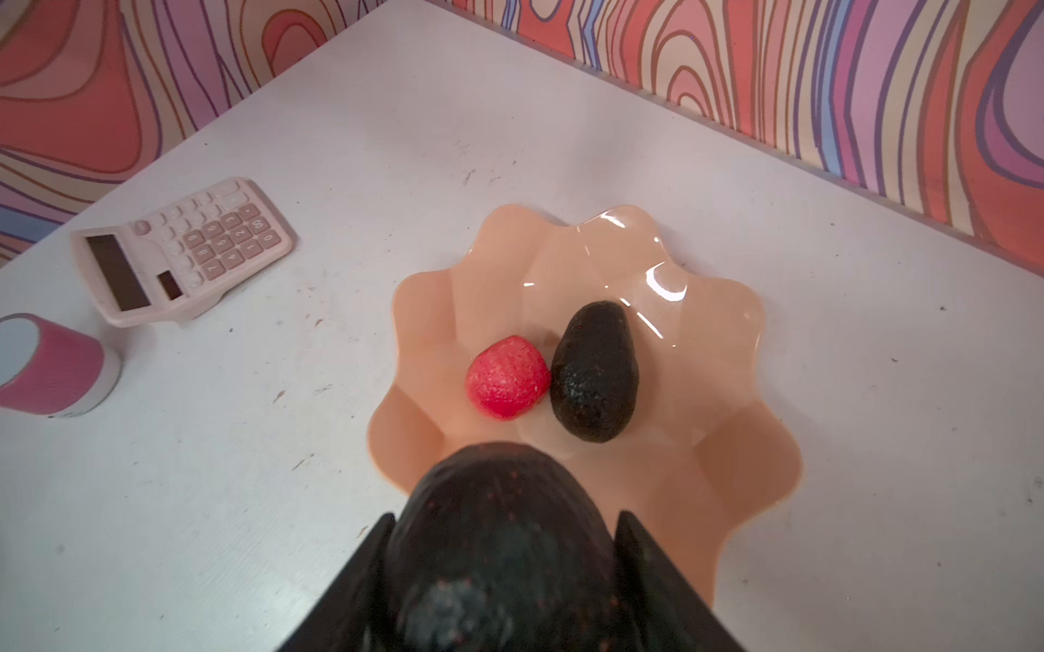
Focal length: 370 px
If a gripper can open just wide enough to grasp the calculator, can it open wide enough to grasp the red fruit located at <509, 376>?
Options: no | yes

yes

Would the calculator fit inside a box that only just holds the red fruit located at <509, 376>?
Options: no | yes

no

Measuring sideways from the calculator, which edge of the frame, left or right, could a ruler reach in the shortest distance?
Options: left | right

left

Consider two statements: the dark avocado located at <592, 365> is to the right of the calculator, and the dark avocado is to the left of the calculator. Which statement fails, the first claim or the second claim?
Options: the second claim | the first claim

the second claim

